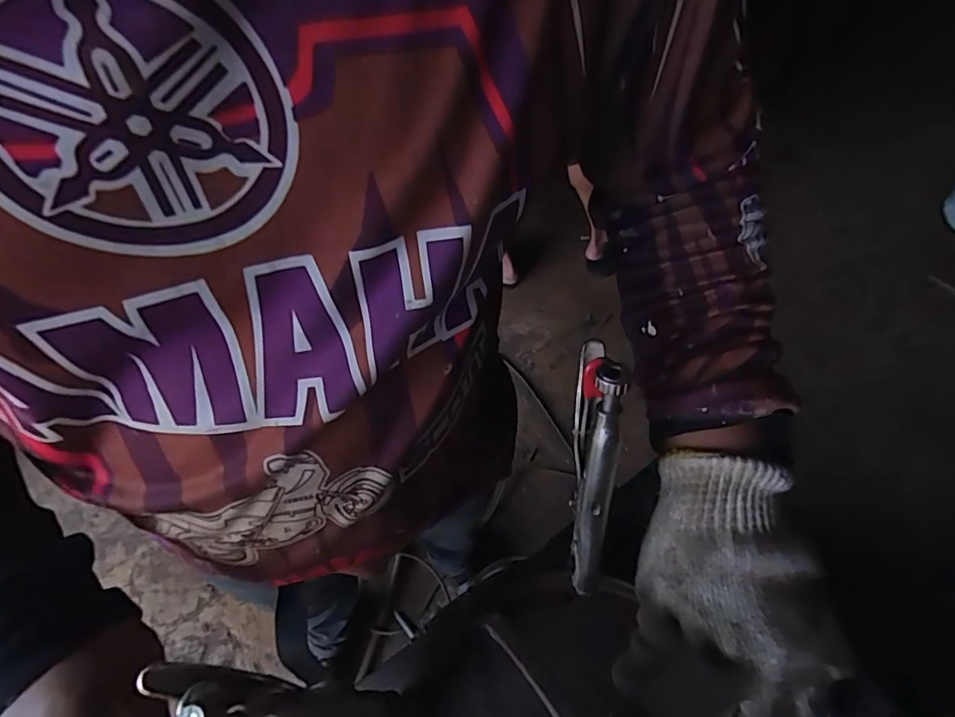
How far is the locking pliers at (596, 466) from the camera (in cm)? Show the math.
Opposite edges: (604, 349), (576, 593)
True size parallel to the image plane: about 12.8 cm
Size in the image = sqrt((604 - 576)^2 + (593 - 349)^2) = 246 px
Focal length: about 510 px
Depth = focal length * true size / size in the image = 510 * 12.8 / 246 = 26.5 cm
